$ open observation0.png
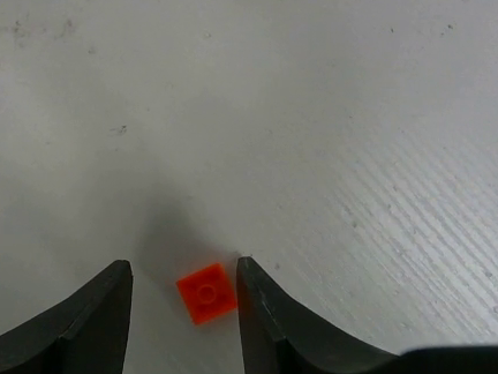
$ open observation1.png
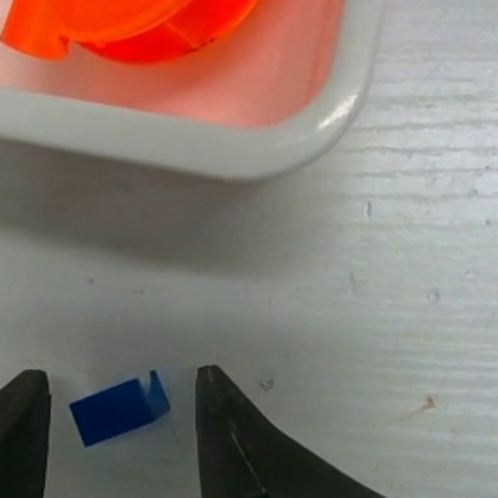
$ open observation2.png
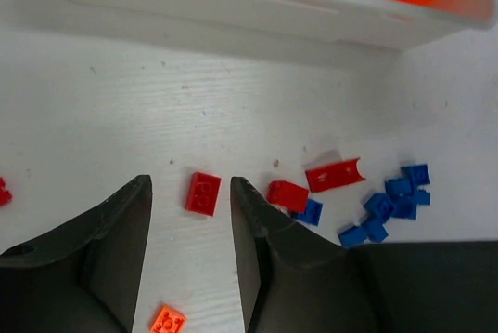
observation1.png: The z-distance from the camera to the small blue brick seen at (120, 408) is 14 cm.
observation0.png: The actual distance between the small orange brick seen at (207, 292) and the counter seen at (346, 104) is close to 8 cm.
